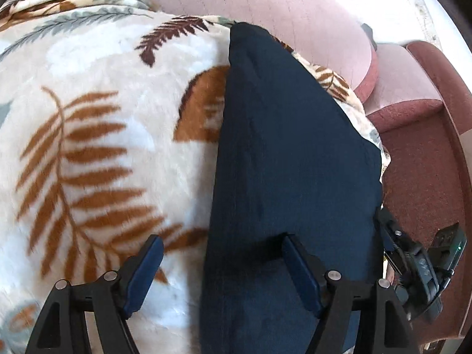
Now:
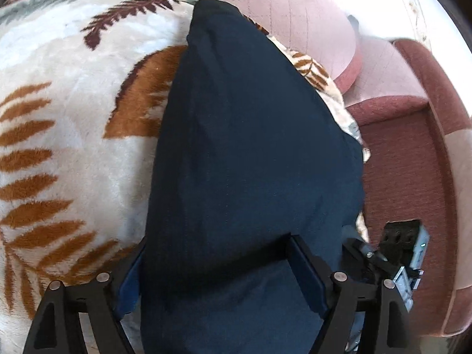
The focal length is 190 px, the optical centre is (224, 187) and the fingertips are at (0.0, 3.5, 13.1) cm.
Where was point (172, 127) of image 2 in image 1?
[229, 135]
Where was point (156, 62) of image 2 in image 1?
[205, 80]
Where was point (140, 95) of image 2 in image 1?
[197, 107]
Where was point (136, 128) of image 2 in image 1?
[196, 134]
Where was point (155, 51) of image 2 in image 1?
[203, 71]
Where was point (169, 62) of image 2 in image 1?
[216, 80]
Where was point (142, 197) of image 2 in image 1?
[204, 190]
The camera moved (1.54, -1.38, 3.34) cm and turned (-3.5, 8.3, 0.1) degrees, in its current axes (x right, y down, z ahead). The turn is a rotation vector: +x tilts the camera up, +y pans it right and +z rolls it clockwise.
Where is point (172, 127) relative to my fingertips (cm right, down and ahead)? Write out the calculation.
In image 1: (229, 135)
Lens distortion: too large to triangulate
Depth by eye ~ 11.1 cm
Right of the camera ~ -3.2 cm
Down from the camera ~ -3.7 cm
Offset = (right, down, depth) - fingertips = (-3.2, -3.7, 11.1) - (0.0, 3.5, 13.1) = (-3.2, -7.2, -2.0) cm
Is that point where the fingertips would close? no
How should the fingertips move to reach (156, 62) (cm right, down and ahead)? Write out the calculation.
In image 1: (205, 80)
Lens distortion: too large to triangulate
Depth by eye ~ 13.8 cm
Right of the camera ~ -6.2 cm
Down from the camera ~ -11.5 cm
Offset = (right, down, depth) - fingertips = (-6.2, -11.5, 13.8) - (0.0, 3.5, 13.1) = (-6.2, -15.0, 0.7) cm
Is that point where the fingertips would close? no
